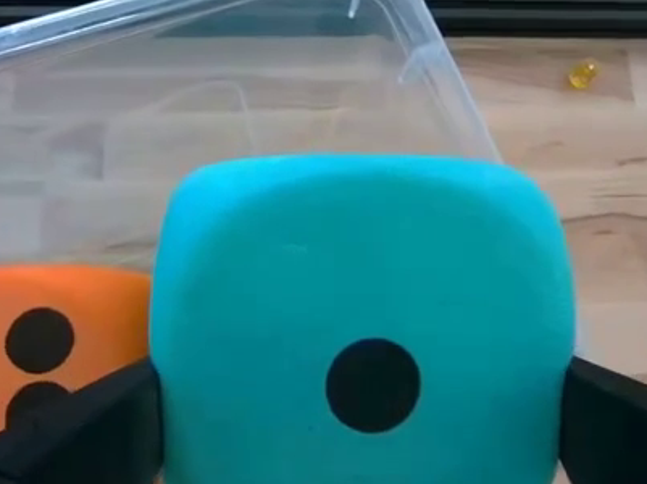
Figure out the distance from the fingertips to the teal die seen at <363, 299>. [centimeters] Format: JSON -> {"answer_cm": 2.3}
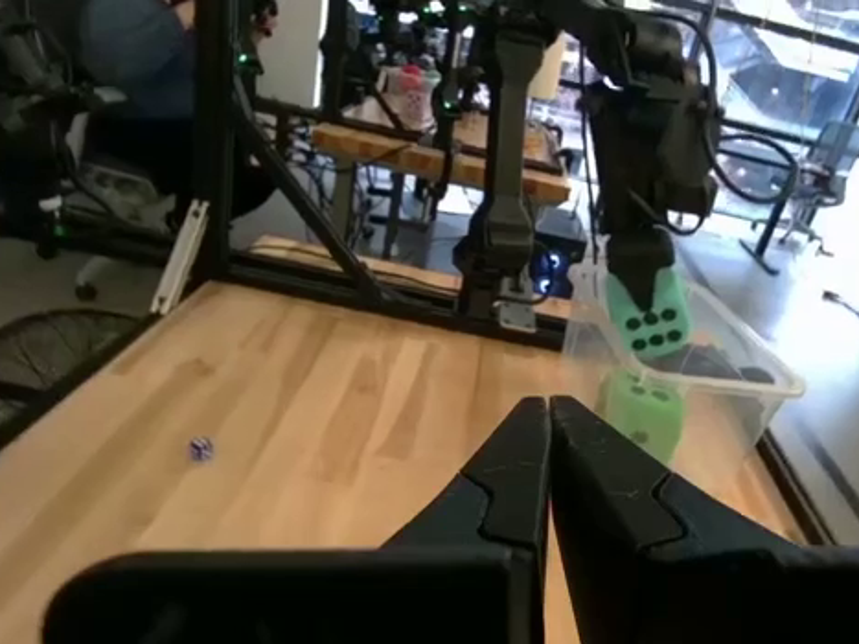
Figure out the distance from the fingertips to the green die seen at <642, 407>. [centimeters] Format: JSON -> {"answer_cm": 44.9}
